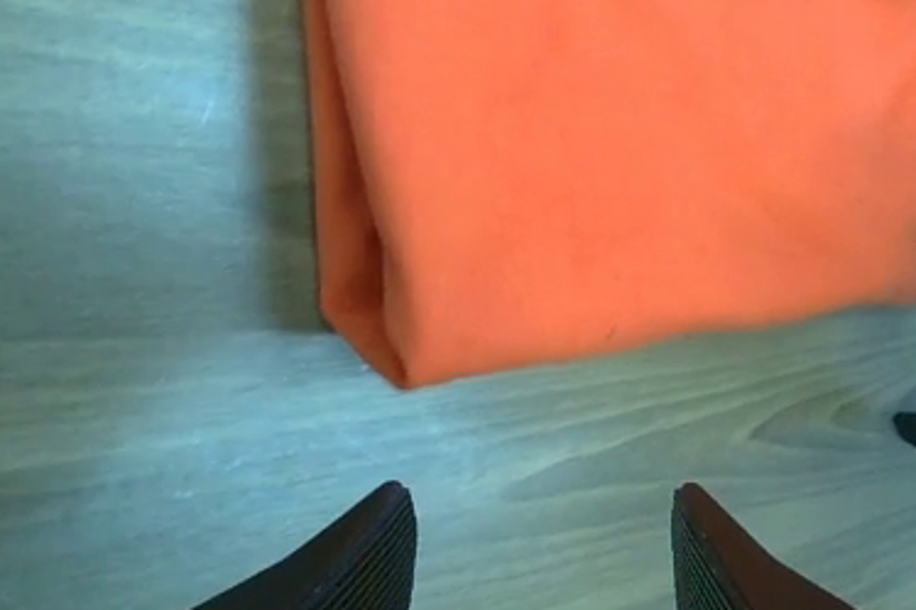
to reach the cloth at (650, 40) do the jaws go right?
yes
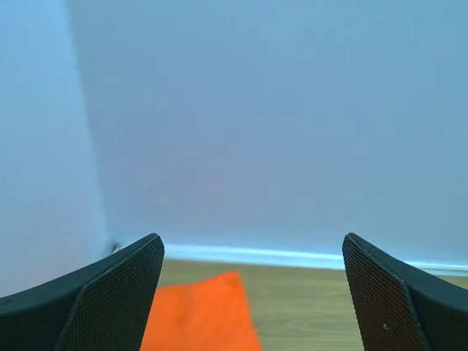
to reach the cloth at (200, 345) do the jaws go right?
no
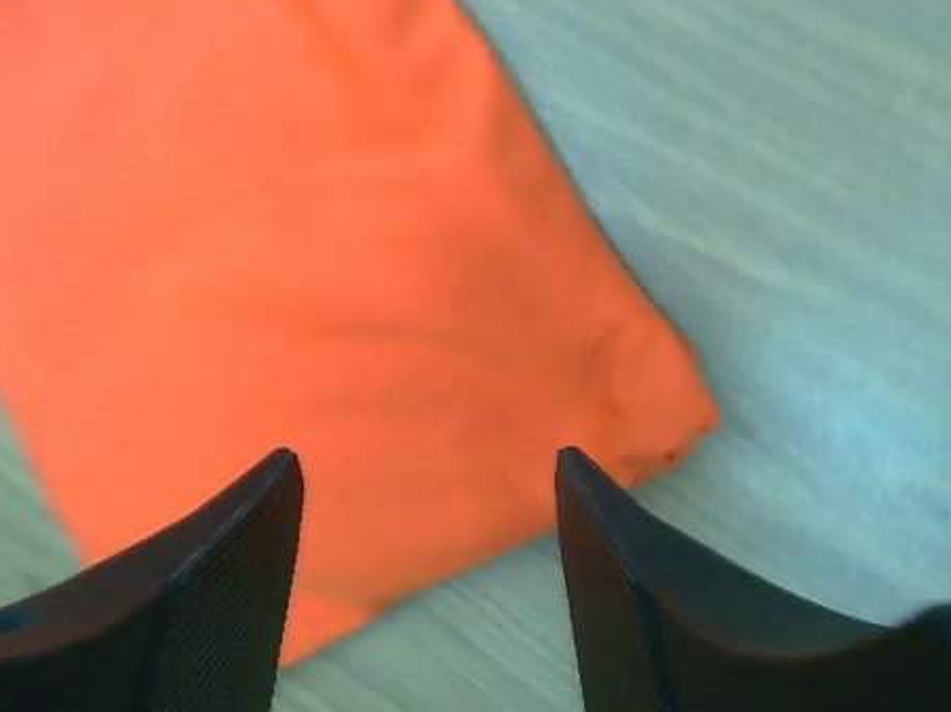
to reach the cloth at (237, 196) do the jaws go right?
no
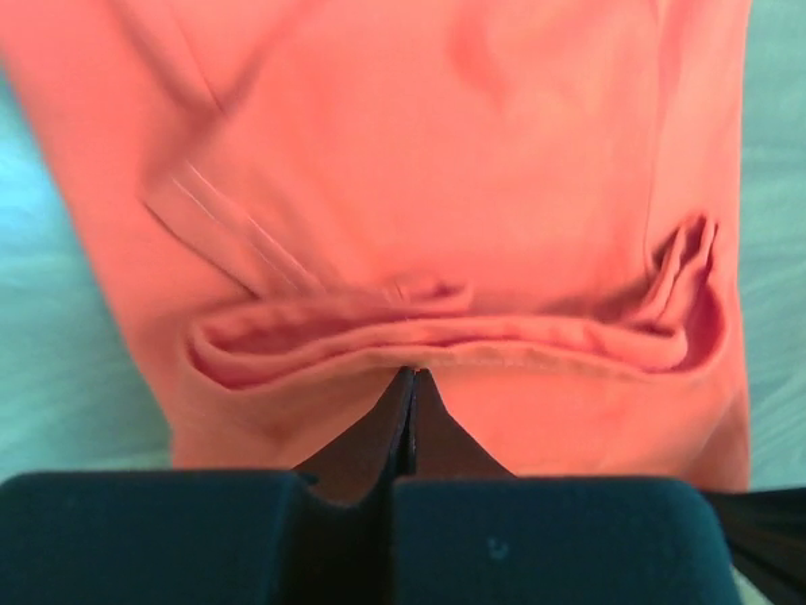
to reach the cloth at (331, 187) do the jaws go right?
no
